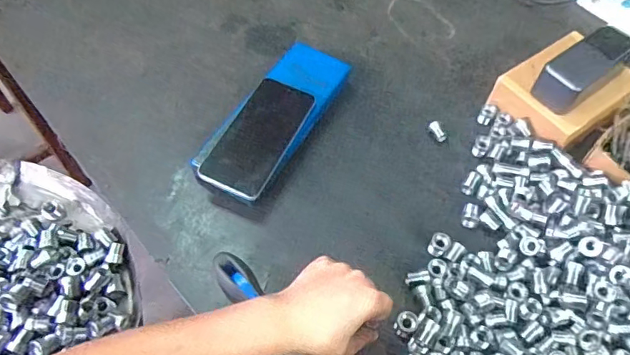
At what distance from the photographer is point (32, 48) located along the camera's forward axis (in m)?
0.678

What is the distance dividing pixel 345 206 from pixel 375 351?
6.48 inches

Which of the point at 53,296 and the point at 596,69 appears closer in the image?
the point at 53,296

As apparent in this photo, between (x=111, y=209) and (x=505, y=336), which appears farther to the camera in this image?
(x=111, y=209)

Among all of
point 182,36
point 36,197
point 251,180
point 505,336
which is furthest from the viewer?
point 182,36

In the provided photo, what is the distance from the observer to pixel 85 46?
0.687 meters

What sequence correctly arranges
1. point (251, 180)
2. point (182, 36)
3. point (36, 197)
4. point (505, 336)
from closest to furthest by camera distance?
point (505, 336) < point (251, 180) < point (36, 197) < point (182, 36)

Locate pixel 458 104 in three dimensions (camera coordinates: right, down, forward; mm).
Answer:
(201, -103, 678)

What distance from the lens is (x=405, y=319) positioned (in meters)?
0.483

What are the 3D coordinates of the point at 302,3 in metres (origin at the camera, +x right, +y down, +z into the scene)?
(-0.020, -0.282, 0.779)

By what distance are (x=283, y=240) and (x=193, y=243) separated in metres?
0.099

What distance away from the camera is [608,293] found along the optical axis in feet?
1.626

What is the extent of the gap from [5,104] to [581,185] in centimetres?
137.7

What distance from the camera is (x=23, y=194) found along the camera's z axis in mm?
601

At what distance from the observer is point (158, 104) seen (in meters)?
0.632

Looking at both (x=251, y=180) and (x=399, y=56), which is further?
(x=399, y=56)

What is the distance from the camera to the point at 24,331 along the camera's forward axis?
0.488 meters

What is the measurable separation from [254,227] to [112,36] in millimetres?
382

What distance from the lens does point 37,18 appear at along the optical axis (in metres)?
0.713

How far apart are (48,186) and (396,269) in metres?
0.436

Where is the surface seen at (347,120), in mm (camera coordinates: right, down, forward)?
(43, -75, 639)

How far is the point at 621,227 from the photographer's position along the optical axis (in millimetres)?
541

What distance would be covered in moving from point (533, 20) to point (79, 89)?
0.694 meters
